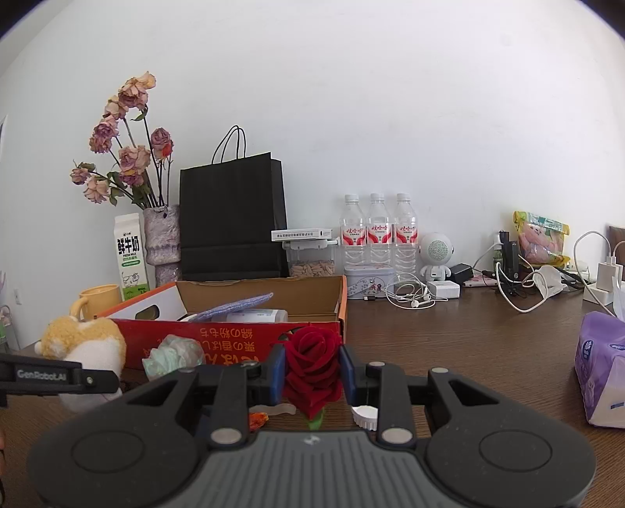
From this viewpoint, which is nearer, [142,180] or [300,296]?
[300,296]

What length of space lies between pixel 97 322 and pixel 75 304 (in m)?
0.28

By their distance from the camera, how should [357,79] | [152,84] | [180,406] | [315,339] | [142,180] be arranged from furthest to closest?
[357,79] > [142,180] > [152,84] > [315,339] > [180,406]

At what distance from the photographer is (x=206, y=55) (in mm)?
655

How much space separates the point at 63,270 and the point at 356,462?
1.34m

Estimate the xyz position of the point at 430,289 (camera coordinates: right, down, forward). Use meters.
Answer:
(0.250, 0.016, 0.582)

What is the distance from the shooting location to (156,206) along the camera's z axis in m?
0.64

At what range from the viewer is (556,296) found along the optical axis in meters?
0.49

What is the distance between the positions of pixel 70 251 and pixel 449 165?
1.35m

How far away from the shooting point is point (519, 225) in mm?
623

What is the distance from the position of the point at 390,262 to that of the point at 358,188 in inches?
7.86

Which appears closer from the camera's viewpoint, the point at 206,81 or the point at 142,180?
the point at 142,180

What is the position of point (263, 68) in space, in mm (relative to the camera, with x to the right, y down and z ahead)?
(-139, -603, 652)

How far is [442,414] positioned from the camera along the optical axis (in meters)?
0.07

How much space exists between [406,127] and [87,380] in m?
0.79

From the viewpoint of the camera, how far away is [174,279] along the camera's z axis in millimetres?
698

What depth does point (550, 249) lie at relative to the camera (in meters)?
0.60

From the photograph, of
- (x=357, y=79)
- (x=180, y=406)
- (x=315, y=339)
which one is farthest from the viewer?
(x=357, y=79)

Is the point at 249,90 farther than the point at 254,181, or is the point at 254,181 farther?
the point at 249,90

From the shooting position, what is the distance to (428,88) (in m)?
0.61

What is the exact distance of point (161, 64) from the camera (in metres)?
0.67

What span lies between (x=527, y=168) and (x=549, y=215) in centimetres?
15.4

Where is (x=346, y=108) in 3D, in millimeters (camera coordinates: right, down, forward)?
(87, -450, 656)
